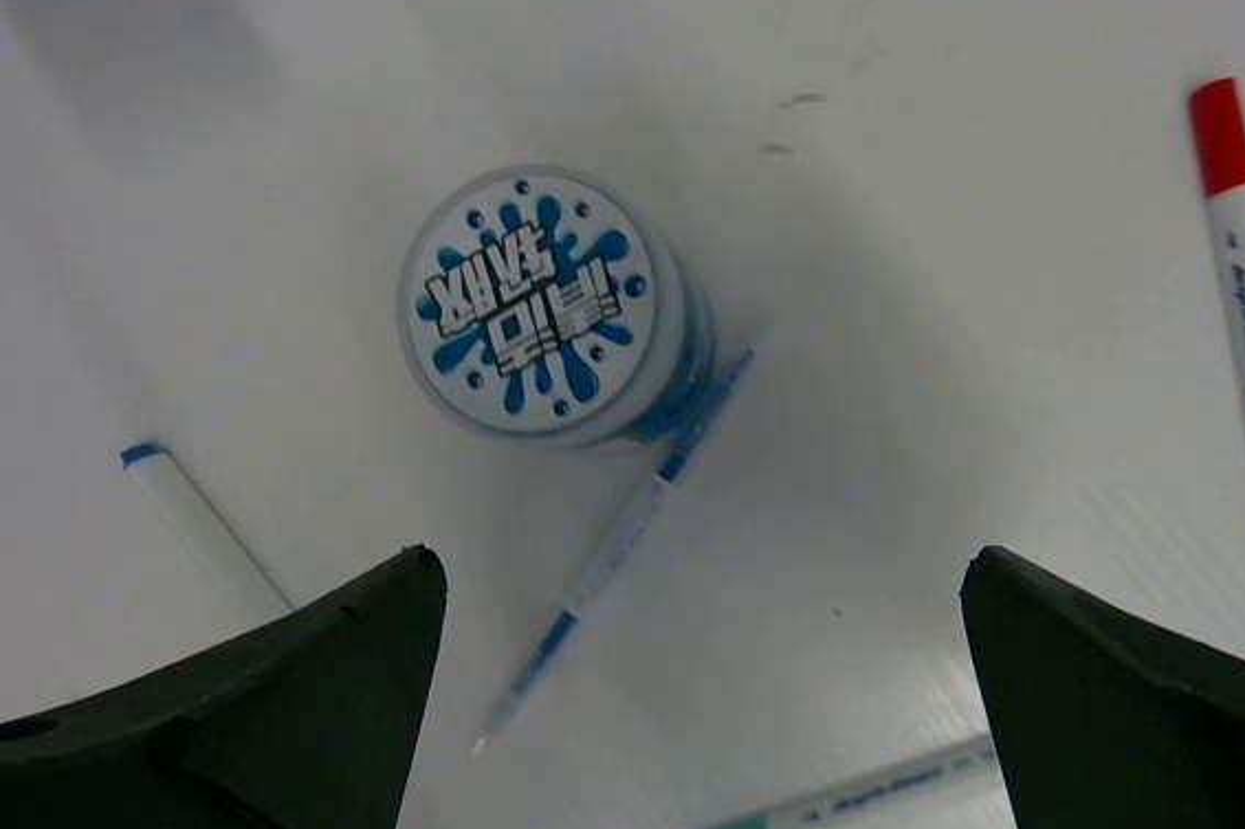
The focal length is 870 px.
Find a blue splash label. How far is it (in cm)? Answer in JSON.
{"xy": [531, 282], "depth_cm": 19.5}
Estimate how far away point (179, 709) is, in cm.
8.0
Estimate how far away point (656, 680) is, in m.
0.255
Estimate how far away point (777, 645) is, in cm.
25.1
